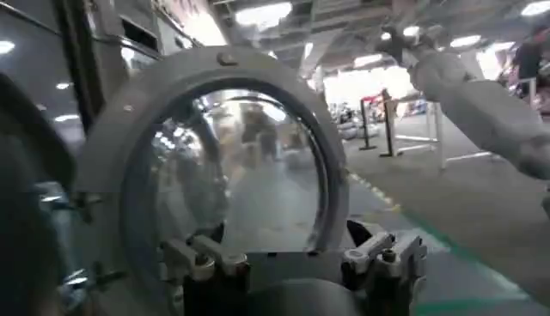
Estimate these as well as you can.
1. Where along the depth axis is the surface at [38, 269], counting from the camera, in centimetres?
It's about 34.3 centimetres away.
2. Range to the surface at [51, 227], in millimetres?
Roughly 361 millimetres.
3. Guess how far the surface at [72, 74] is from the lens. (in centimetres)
I'd say 43.4 centimetres.
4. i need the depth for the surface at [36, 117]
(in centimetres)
Roughly 34.4 centimetres from the viewpoint.
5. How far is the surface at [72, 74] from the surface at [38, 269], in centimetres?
About 28.2 centimetres, straight-line.
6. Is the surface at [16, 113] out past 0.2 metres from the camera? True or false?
True
